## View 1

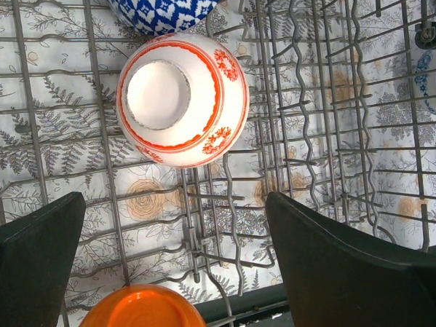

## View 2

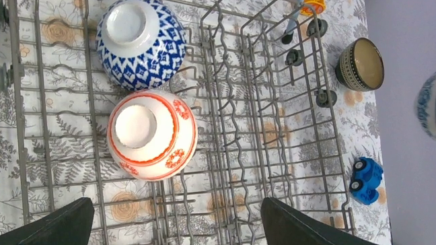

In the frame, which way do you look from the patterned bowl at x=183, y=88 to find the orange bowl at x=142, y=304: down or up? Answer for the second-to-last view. Down
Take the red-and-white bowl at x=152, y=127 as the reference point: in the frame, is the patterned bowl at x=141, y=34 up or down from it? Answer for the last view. Up
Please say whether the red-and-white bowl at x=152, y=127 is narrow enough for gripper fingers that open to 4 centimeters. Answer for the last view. No
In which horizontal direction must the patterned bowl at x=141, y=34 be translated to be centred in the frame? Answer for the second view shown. Right
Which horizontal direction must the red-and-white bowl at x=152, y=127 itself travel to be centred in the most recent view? Right
